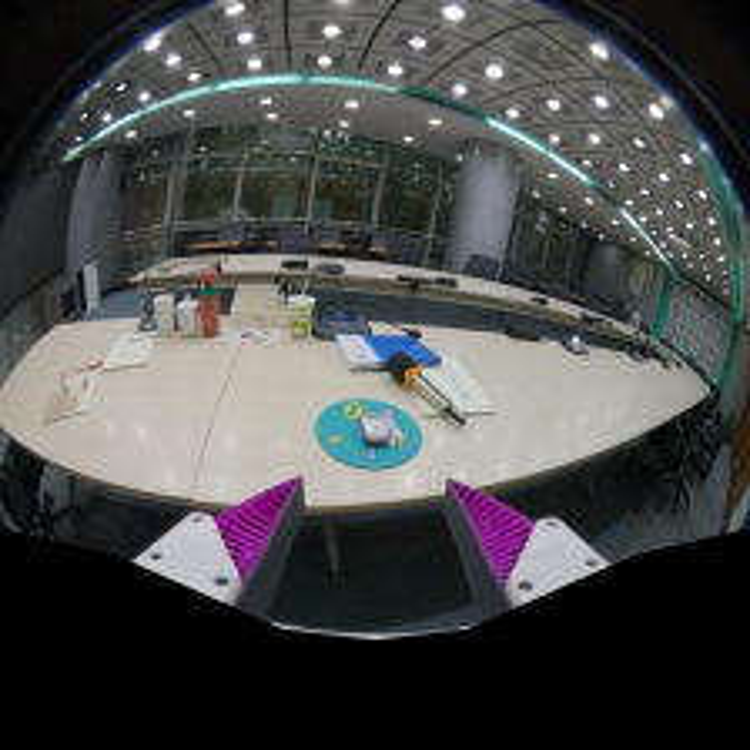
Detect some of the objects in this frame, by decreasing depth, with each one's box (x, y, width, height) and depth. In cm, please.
black microphone: [395, 275, 37, 16], 210.8 cm
blue and white book: [335, 335, 107, 33], 88.1 cm
green and white cup: [288, 295, 27, 43], 87.3 cm
open notebook: [415, 358, 81, 57], 85.0 cm
white bottle: [177, 295, 24, 43], 79.6 cm
red bottle: [201, 268, 20, 70], 78.7 cm
black microphone: [385, 352, 80, 73], 75.6 cm
teal round mat: [315, 398, 107, 71], 58.8 cm

